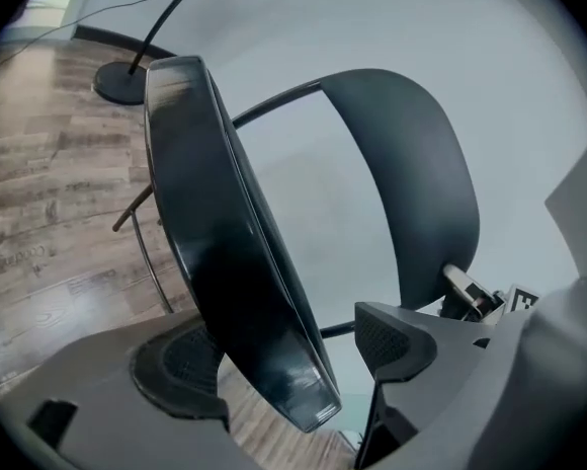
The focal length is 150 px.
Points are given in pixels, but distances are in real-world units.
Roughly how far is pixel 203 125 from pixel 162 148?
0.077 feet

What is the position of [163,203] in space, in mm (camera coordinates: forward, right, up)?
(55, -58, 14)

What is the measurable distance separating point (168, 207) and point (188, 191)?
0.01m

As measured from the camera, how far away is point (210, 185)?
2.19 inches

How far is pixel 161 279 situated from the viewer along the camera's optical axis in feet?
1.67

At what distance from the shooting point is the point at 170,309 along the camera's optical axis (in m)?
0.49

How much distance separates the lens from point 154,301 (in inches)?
17.79

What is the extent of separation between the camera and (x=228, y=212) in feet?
0.19

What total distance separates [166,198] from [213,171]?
2.5 centimetres

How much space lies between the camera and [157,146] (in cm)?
5.2

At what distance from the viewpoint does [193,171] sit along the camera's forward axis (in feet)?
0.18

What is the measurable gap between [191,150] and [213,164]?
0.01 metres

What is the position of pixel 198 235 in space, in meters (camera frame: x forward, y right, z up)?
(0.057, -0.039, 0.000)

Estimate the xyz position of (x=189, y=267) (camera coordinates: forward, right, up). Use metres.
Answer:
(0.058, -0.045, -0.014)

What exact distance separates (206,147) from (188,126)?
1.8 centimetres

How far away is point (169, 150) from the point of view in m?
0.05

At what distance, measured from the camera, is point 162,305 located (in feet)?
1.55
